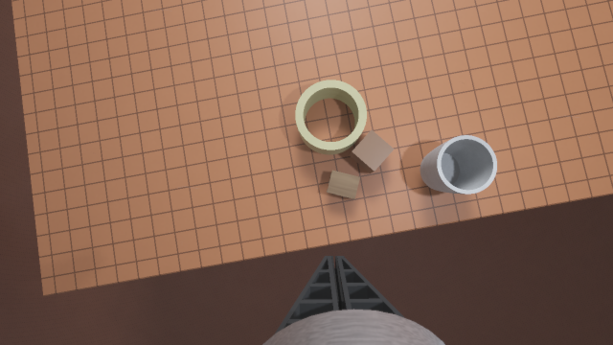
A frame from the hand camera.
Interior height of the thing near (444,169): 3.2 inches
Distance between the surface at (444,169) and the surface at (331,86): 8.1 inches
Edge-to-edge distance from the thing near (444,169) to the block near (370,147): 1.9 inches
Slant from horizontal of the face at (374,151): 0°
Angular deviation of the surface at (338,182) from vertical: 90°
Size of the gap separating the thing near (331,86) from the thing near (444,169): 3.8 inches
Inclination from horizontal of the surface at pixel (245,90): 0°
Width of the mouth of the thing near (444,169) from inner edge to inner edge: 2.5 inches
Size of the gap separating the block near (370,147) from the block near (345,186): 0.7 inches
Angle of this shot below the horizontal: 85°
